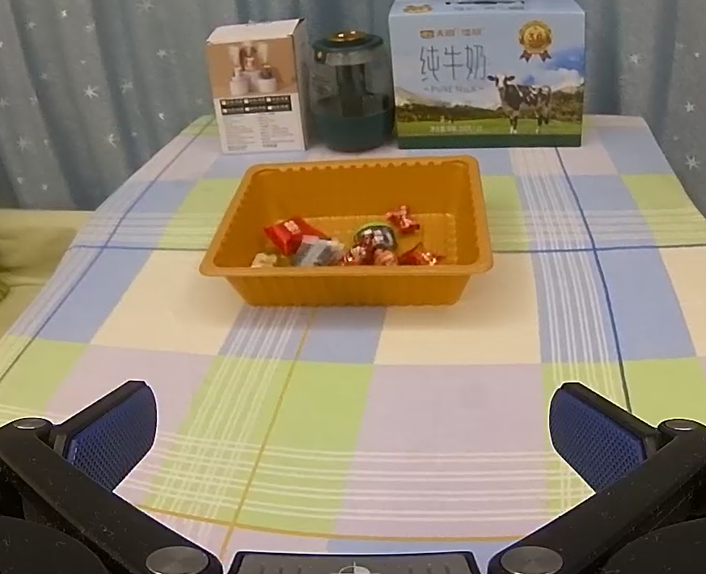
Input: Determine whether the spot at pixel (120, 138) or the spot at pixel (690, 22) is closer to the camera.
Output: the spot at pixel (690, 22)
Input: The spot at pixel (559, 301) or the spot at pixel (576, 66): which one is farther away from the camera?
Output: the spot at pixel (576, 66)
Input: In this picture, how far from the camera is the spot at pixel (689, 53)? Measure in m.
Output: about 0.895 meters
